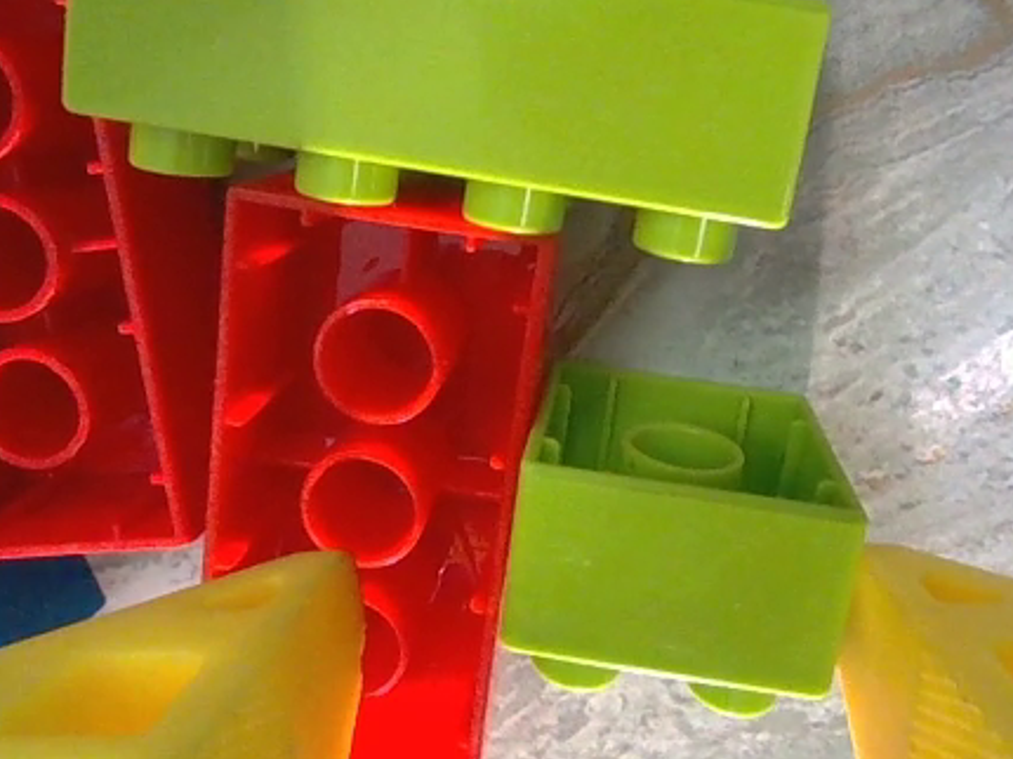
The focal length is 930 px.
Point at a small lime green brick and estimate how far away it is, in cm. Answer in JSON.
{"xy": [682, 545], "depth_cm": 8.4}
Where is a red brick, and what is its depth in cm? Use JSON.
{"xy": [368, 439], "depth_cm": 9.6}
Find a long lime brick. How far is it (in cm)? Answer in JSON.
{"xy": [439, 62], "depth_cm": 7.7}
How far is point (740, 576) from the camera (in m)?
0.084
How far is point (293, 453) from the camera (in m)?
0.099
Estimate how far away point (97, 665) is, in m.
0.070
